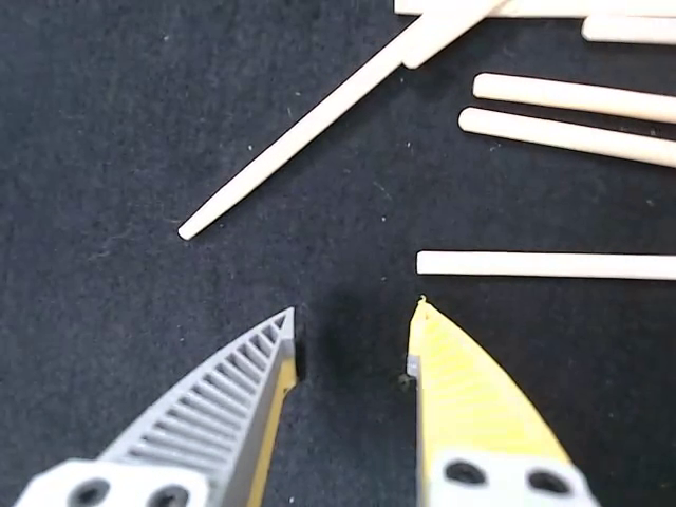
Judge whether the spot at (322, 269) lies more than 10 inches away from the camera.
nope

Find the real distance, not the image one, between the spot at (370, 56) and the spot at (64, 421). Reply in plain English.
distance from the spot at (370, 56) to the spot at (64, 421) is roughly 5.3 inches

Measured from the camera, is the spot at (20, 210) farther than the spot at (436, 21)?
yep

What depth does the camera see the spot at (64, 421) at? Reply in plain English.
The depth of the spot at (64, 421) is 5.5 inches.

Measure the straight-line distance from the spot at (482, 102) to the spot at (322, 269). Reply in plain English.
A string stretched from the spot at (482, 102) to the spot at (322, 269) would measure 2.4 inches.

